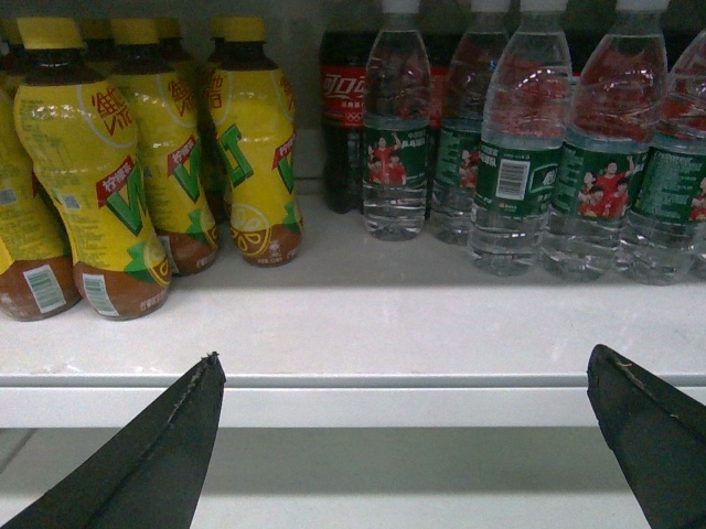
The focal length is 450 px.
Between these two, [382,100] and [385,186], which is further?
[385,186]

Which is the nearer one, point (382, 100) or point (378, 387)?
point (378, 387)

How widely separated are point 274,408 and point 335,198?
282mm

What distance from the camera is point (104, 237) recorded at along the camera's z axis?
0.984ft

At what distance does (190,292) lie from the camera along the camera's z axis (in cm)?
37.2

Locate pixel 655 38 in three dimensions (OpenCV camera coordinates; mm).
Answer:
(203, -167, 304)

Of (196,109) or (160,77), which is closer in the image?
(160,77)

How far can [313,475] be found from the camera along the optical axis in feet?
1.644

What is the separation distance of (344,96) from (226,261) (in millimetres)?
201

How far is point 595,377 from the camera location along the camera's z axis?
0.318 feet

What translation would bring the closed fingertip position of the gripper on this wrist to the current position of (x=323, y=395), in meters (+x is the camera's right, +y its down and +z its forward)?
(-0.035, 0.055, 0.186)

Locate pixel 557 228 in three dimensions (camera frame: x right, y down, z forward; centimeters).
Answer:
(16.5, -4.1, 37.6)

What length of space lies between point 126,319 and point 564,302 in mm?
350

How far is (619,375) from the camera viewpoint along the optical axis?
0.288 ft

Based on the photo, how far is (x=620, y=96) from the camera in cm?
31.2

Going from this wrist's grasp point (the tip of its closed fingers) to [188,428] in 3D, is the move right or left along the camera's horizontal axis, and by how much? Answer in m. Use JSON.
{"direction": "left", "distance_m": 0.041}

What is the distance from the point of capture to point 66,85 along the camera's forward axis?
0.841ft

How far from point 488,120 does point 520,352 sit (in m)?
0.181

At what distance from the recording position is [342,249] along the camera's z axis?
0.443m

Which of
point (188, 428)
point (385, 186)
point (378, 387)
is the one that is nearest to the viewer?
point (188, 428)

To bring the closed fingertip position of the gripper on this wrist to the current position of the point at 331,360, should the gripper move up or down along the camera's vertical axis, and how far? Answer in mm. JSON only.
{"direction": "down", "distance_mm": 36}

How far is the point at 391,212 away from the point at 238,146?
0.164m

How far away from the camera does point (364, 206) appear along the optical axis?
457 millimetres

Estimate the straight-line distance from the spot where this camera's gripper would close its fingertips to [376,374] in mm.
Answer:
197

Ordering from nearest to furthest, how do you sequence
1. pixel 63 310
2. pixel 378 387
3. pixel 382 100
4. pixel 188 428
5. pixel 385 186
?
pixel 188 428
pixel 378 387
pixel 63 310
pixel 382 100
pixel 385 186

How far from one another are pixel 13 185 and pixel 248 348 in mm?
190

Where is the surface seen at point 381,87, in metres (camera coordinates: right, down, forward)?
(0.015, -0.167, 0.386)
